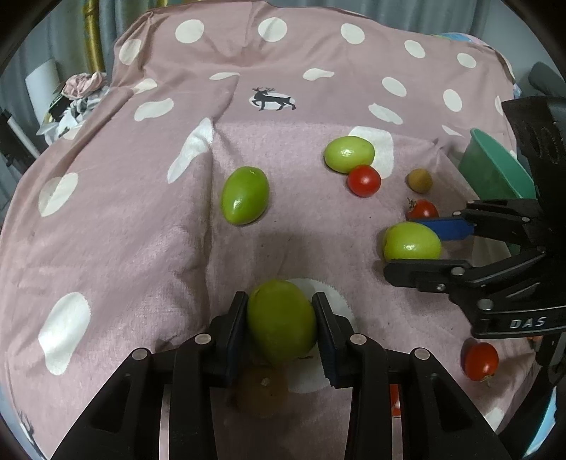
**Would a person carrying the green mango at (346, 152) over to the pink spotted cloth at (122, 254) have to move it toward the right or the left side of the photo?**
left

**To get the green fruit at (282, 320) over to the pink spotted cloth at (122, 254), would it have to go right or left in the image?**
left

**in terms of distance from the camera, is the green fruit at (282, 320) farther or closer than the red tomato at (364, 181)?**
closer

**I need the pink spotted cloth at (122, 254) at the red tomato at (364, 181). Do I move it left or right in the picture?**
right

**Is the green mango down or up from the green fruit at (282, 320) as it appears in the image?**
up

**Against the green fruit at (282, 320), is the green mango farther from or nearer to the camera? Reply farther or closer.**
farther

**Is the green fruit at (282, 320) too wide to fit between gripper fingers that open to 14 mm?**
Yep

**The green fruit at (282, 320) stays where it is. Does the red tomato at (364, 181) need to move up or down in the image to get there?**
down

